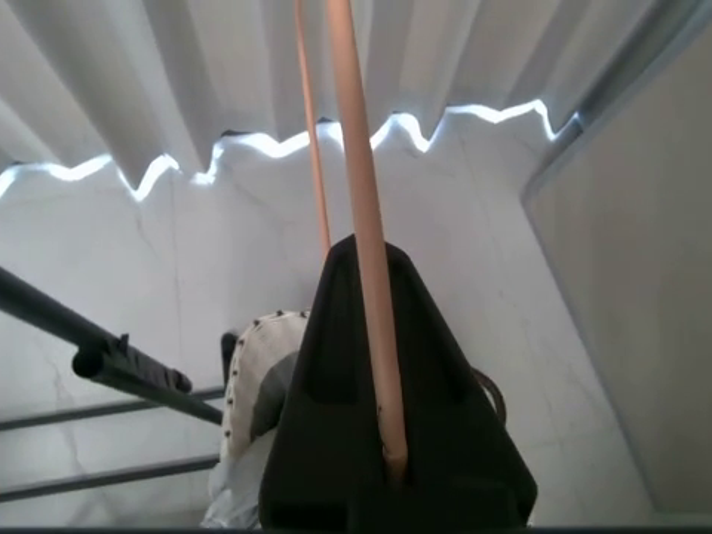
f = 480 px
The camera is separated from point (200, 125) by 1.10 m.
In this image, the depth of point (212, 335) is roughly 1.11 m.
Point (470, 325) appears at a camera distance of 1.19 m.
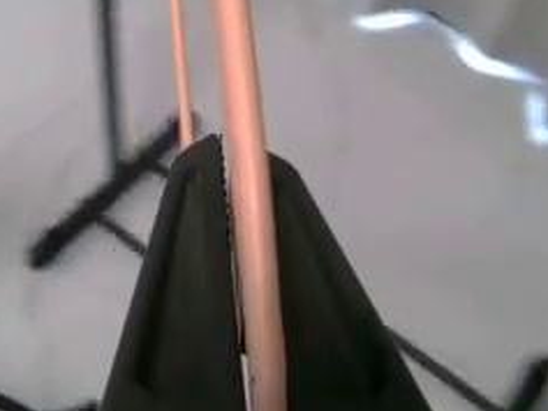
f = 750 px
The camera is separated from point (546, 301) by 1.31 m.
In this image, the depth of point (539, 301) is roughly 1.31 m.
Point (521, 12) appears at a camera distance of 1.45 m.
